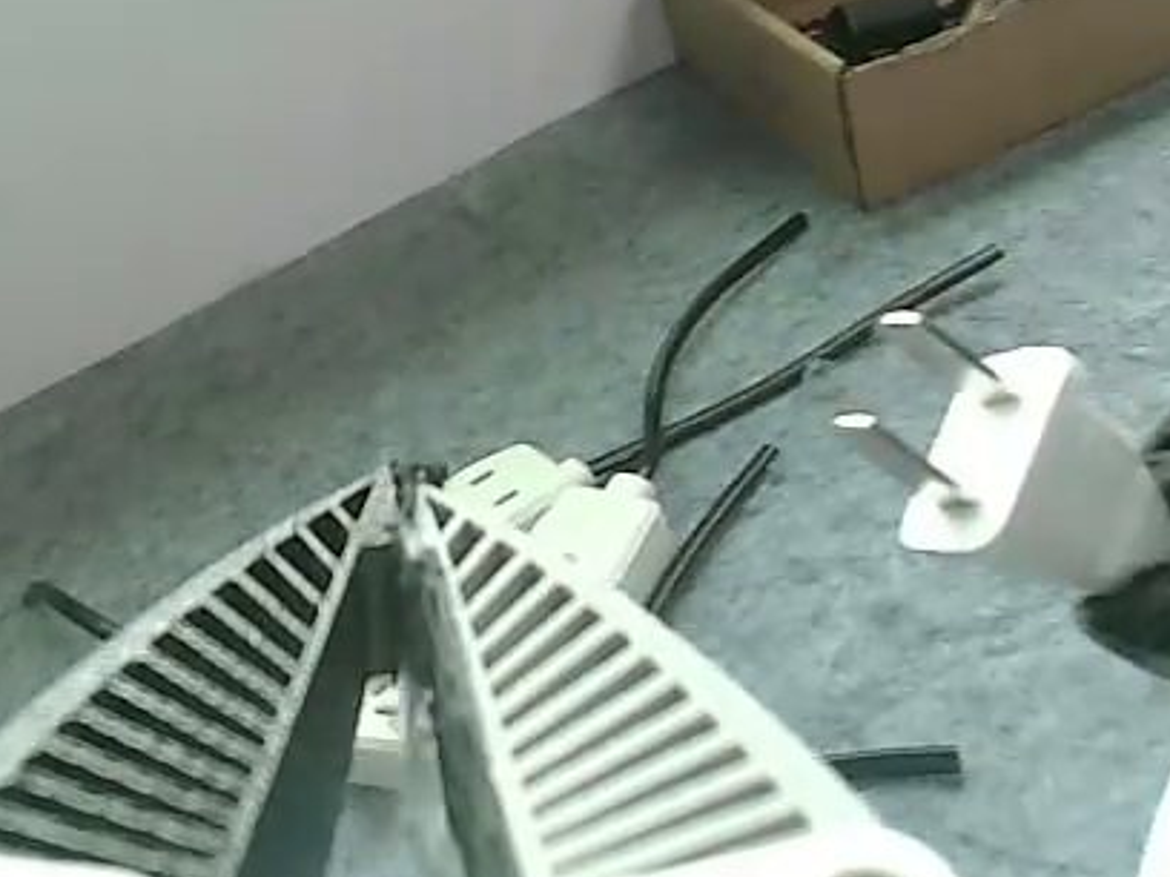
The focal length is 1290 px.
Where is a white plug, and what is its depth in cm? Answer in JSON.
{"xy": [1033, 485], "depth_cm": 12.9}
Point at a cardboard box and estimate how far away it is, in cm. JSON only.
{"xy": [887, 121], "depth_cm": 38.0}
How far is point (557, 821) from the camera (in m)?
0.08
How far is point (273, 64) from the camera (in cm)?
47.3
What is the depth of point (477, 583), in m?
0.11
